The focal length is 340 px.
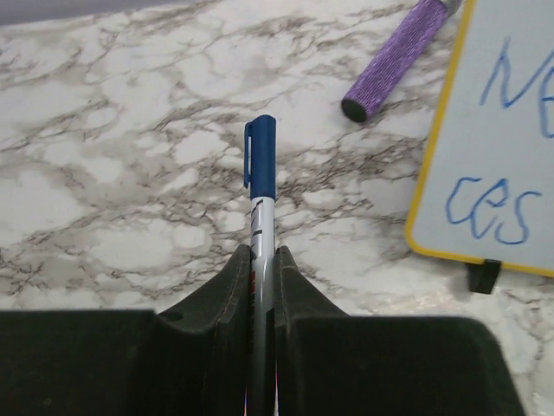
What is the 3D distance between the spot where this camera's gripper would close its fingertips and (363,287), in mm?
179

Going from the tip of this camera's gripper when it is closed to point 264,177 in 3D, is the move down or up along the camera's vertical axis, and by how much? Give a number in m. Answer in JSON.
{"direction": "up", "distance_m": 0.033}

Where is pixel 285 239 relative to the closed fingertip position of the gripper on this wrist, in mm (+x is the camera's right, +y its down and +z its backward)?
(12, 7, -172)

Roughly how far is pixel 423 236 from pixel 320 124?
0.17 m

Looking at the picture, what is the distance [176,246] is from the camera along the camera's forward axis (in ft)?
1.05

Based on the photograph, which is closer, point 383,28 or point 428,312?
point 428,312

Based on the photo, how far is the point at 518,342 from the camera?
0.28m

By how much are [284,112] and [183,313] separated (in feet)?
1.10

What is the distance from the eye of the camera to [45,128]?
0.38 m

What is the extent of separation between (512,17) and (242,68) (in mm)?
280

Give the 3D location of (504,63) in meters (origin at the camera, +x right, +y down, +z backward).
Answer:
(0.157, -0.104, -0.234)

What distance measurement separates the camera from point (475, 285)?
0.28 m

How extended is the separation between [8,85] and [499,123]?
0.53m

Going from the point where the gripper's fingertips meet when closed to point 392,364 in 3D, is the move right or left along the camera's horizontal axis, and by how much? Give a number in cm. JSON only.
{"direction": "right", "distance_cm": 1.7}

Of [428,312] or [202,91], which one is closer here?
[428,312]

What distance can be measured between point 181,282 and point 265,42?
1.041 ft

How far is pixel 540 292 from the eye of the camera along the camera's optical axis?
29.5cm

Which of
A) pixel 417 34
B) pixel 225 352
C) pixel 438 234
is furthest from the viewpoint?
pixel 417 34

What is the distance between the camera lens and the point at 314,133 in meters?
0.37

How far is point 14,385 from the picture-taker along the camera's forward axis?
3.1 centimetres

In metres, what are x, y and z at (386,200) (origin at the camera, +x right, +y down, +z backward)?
(0.106, -0.011, -0.336)

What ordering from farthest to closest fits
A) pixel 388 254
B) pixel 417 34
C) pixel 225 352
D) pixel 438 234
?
1. pixel 417 34
2. pixel 388 254
3. pixel 438 234
4. pixel 225 352

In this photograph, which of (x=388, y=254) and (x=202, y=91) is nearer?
(x=388, y=254)

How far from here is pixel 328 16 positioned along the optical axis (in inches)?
17.78

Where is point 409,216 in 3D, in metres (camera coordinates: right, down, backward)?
(0.107, 0.003, -0.278)

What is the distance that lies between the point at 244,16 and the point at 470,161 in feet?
1.17

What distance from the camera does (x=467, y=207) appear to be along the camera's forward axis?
269mm
